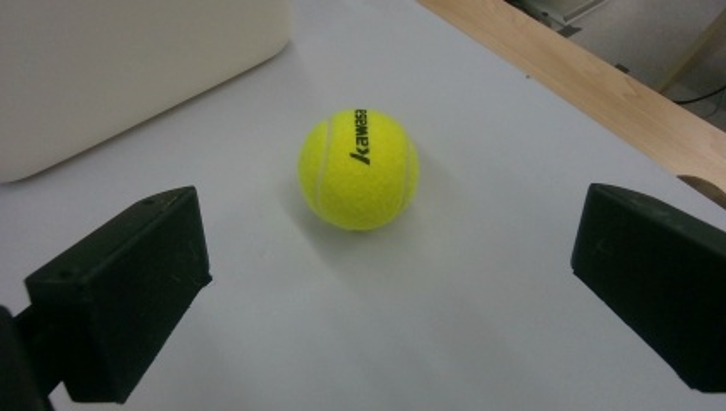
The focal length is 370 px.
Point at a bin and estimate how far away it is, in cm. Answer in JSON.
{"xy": [129, 69], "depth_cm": 22.4}
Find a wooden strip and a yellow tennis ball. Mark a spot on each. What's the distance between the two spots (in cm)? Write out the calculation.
Wooden strip: pixel (600, 84), depth: about 33.3 cm
Yellow tennis ball: pixel (360, 170), depth: about 17.9 cm
Offset in the image plane: about 23.4 cm
Depth offset = 33.3 - 17.9 = 15.4 cm
Distance = sqrt(offset in the image plane^2 + depth offset^2) = sqrt(23.4^2 + 15.4^2) = 28.0 cm
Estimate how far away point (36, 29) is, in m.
0.181
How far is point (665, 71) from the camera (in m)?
1.356
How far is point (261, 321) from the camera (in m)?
0.200
